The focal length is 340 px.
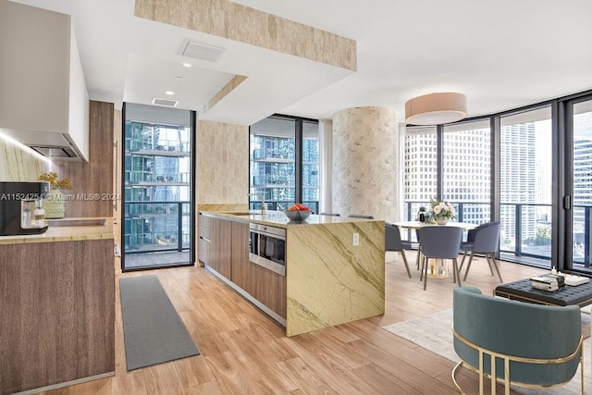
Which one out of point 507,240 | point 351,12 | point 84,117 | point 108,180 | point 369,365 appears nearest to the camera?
point 369,365

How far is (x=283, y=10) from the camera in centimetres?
280

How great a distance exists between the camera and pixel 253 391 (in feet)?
6.71

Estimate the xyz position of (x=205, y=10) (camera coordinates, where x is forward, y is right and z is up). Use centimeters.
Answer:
(258, -68, 141)

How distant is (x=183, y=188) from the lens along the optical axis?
580 cm

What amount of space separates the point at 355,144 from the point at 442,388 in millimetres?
4356

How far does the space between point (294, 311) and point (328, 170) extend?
438 cm

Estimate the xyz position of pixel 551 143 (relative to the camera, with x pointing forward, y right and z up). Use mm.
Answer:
(5562, 4155, 872)

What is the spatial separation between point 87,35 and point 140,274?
3473 millimetres

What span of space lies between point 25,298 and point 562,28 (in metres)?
4.77

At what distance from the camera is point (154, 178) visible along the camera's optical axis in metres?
5.59

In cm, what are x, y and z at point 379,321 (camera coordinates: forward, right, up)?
(316, 77, -115)

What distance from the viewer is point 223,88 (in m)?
4.50

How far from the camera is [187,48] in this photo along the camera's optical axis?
111 inches

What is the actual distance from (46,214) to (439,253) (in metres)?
4.37

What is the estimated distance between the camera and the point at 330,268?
301 cm

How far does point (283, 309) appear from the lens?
2910 millimetres

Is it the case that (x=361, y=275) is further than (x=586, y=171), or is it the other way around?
(x=586, y=171)

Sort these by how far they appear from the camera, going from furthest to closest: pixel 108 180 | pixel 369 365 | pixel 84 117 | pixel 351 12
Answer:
pixel 108 180, pixel 84 117, pixel 351 12, pixel 369 365

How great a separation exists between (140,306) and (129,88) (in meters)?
2.84

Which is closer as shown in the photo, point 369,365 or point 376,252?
point 369,365

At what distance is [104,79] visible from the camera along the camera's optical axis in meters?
3.55
